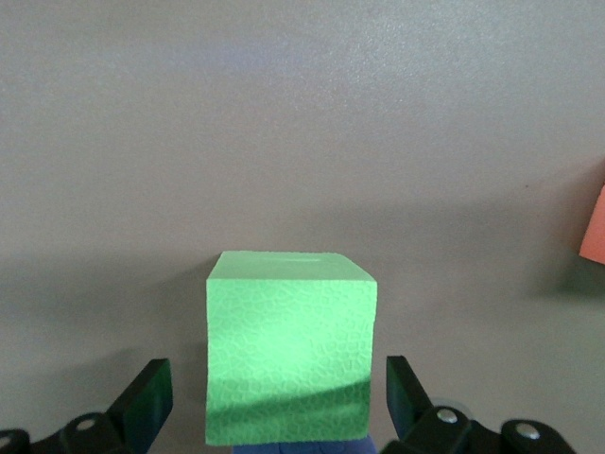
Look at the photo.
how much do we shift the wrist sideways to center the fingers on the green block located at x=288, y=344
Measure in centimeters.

Probably 0.5 cm to the right.

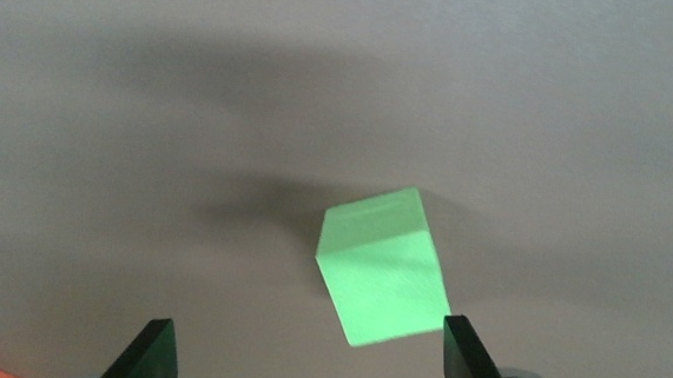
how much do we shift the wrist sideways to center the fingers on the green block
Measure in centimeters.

Probably 3.2 cm to the right.

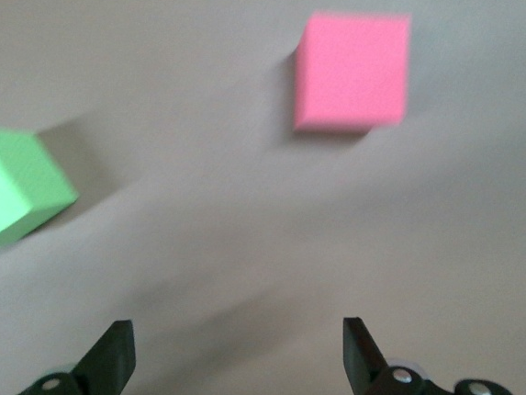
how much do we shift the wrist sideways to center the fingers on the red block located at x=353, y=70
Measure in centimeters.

Probably 6.5 cm to the right.

